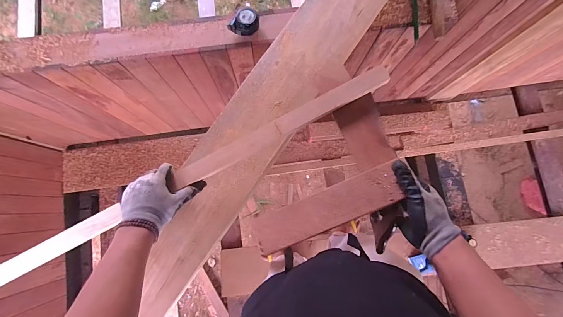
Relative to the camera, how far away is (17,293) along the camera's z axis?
0.936 meters

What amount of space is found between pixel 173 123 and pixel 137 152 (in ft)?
0.746

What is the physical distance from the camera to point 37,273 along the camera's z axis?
1.015 m

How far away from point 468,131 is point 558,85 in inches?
34.32

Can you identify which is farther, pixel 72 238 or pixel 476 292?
pixel 72 238

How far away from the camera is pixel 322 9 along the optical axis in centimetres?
65.1

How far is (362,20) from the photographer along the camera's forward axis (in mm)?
650

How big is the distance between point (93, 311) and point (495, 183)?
95.94 inches

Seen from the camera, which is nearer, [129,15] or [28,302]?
[28,302]

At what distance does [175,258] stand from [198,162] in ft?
0.627

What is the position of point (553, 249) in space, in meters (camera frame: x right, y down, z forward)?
(1.135, 0.381, 1.219)

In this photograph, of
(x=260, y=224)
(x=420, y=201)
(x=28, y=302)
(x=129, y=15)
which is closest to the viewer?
(x=420, y=201)

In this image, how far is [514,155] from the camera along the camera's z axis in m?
2.005

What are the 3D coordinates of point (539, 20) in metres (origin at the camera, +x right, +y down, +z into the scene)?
(0.674, -0.360, 0.762)

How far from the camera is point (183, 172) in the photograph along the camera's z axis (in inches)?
20.66

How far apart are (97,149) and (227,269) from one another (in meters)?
0.763

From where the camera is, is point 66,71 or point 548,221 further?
point 548,221

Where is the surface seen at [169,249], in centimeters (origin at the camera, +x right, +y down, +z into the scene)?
(-21.3, 17.3, 55.5)

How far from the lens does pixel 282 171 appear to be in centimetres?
125.8

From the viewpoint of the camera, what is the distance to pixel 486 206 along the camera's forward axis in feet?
6.733

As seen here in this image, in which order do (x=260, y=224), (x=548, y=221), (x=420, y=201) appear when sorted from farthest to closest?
(x=548, y=221)
(x=260, y=224)
(x=420, y=201)

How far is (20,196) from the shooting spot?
3.277 ft

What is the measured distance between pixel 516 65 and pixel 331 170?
78.5cm
